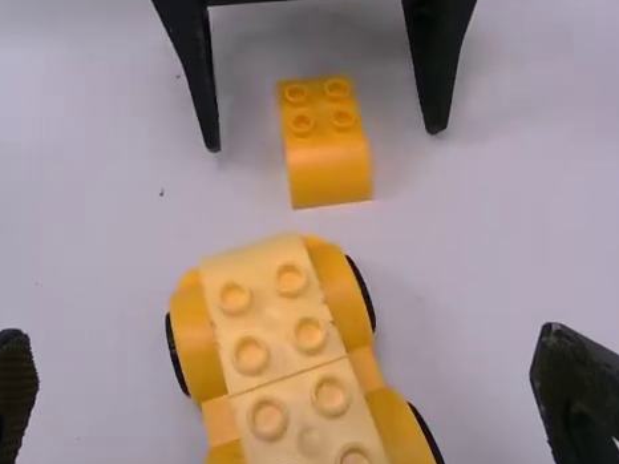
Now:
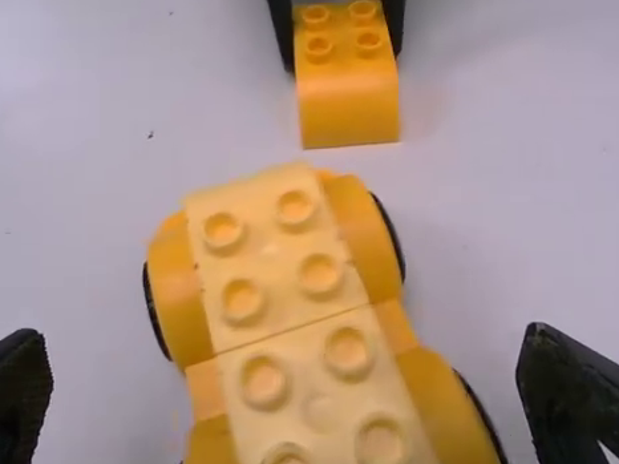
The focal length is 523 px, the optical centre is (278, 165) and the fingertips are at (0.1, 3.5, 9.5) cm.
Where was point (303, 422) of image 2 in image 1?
[298, 449]
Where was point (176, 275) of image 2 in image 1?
[195, 330]
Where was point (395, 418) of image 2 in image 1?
[365, 446]
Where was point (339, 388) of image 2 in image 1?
[324, 423]
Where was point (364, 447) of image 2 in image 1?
out of view
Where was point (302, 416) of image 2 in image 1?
[296, 445]
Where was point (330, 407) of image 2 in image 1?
[317, 438]
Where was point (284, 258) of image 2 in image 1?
[283, 321]
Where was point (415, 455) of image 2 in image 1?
out of view
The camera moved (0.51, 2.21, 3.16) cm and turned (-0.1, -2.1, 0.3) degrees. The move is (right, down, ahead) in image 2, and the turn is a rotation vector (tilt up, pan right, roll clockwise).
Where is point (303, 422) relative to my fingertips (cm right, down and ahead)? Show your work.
In image 1: (298, 449)
Lens distortion: small, but the point shifts too little to triangulate reliably
Depth ≈ 9.1 cm
Right of the camera = (x - centre x) × depth / focal length = (303 - 278) × 9.1 / 523 = 0.4 cm
Down from the camera = (y - centre y) × depth / focal length = (422 - 165) × 9.1 / 523 = 4.5 cm
Offset = (right, down, depth) - fingertips = (0.4, 4.5, 9.1) - (0.1, 3.5, 9.5) = (0.3, 1.0, -0.4) cm
Would the fingertips close on that exact spot? yes
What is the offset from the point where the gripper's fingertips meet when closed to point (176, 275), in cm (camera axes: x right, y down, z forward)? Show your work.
In image 1: (195, 330)
Lens distortion: small
Without the rotation = (195, 330) rotated by (0.1, 2.1, -0.3) degrees = (215, 329)
Parallax in y = 329 - 275 = 54 px
Pixels from centre = 329 - 165 = 164 px
Depth = (focal length × move down - pixels from centre × move ahead) / parallax = (523 × 2.21 - 164 × 3.16) / 54 = (1155.83 - 518.24) / 54 = 637.59 / 54 = 11.8 cm
Right of the camera = (x - centre x) × depth / focal length = (176 - 278) × 11.8 / 523 = -2.3 cm
Down from the camera = (y - centre y) × depth / focal length = (275 - 165) × 11.8 / 523 = 2.5 cm
Offset = (right, down, depth) - fingertips = (-2.3, 2.5, 11.8) - (0.1, 3.5, 9.5) = (-2.4, -1.0, 2.3) cm
Would the fingertips close on that exact spot? no
